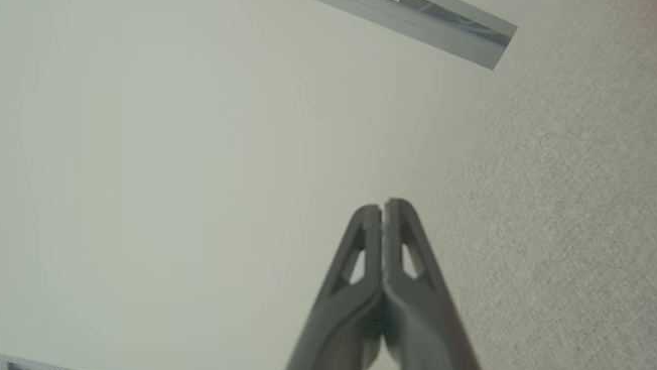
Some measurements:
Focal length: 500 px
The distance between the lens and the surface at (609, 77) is 23.2 centimetres.
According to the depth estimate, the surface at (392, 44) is 61.3 centimetres from the camera.
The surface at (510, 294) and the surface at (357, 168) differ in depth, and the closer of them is the surface at (510, 294).
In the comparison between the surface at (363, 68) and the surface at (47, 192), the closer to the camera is the surface at (363, 68).
